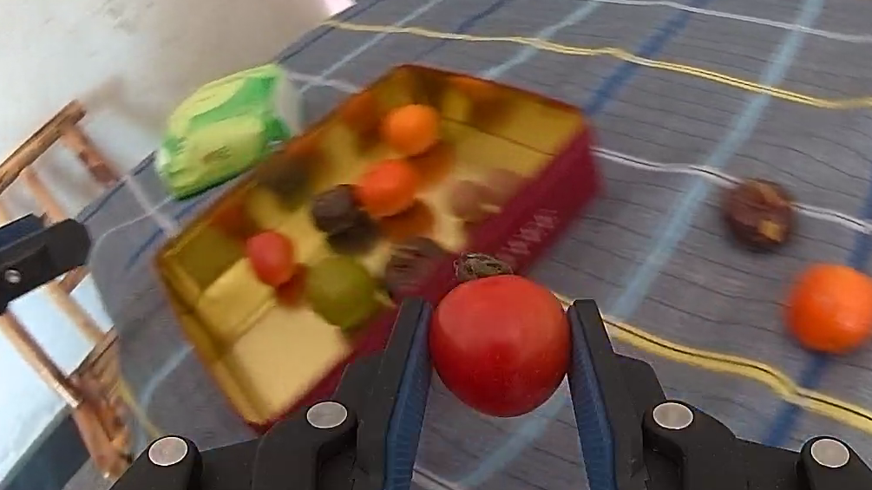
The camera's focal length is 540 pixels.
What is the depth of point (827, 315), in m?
0.182
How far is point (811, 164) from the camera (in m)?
0.284
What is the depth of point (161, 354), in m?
0.294
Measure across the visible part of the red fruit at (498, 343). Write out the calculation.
Real size ≈ 3.1 cm
Edges: (471, 408), (527, 278)
Size in pixels = sqrt((527 - 471)^2 + (408 - 278)^2) = 142 px
